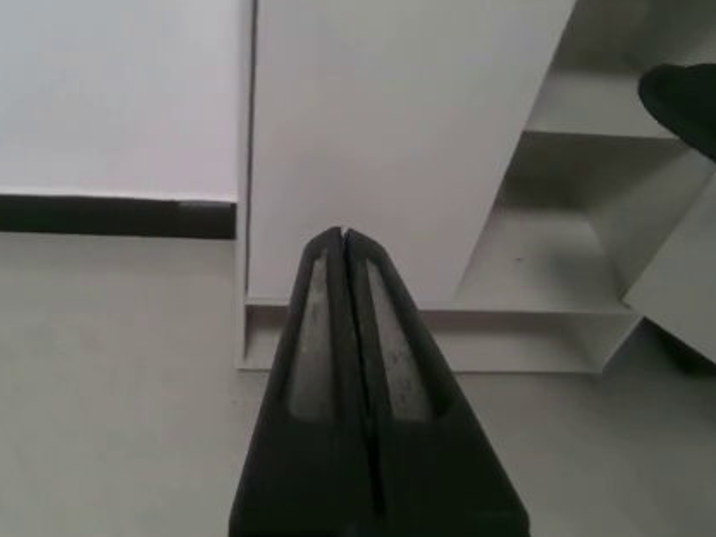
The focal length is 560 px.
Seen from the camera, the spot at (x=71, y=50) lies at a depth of 0.685 metres.
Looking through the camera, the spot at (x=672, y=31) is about 0.687 metres away.
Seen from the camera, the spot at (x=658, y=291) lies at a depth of 0.715 metres.
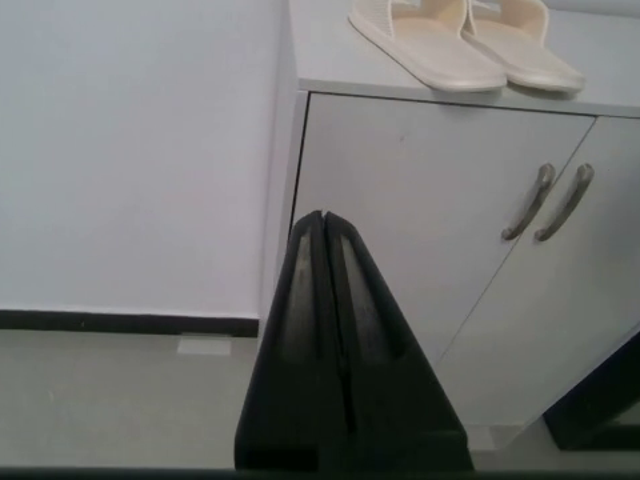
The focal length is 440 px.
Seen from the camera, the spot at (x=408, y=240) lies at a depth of 0.480 metres.
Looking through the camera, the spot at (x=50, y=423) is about 0.830 metres away.
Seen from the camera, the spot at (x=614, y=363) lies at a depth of 0.850 metres.
